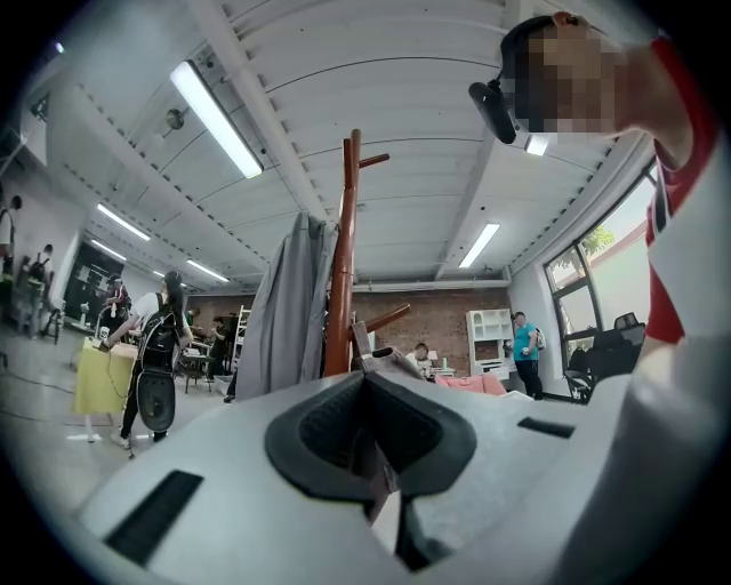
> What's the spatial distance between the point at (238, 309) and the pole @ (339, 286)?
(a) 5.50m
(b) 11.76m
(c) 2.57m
a
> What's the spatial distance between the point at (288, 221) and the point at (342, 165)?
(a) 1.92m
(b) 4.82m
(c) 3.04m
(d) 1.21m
d
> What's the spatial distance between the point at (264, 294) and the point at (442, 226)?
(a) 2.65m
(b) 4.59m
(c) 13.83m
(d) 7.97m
a
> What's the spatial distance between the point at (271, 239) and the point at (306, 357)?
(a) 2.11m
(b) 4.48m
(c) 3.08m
c
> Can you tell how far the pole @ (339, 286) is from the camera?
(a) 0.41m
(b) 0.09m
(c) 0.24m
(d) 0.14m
c
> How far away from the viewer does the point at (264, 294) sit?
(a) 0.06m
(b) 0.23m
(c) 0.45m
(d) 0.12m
b
